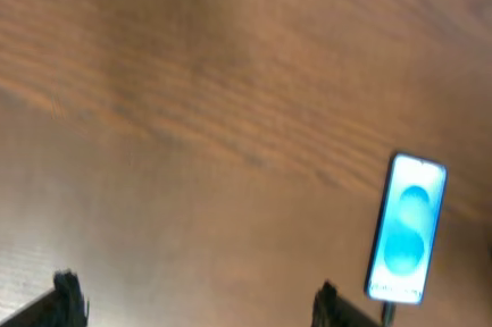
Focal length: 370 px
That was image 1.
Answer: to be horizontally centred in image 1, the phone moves left.
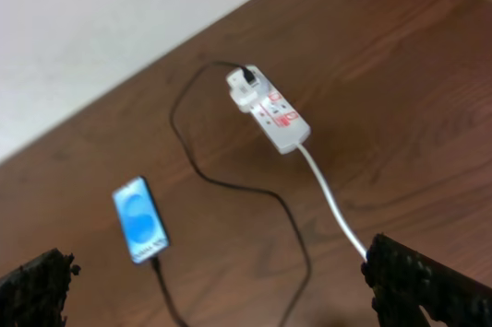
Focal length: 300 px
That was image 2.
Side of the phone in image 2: left.
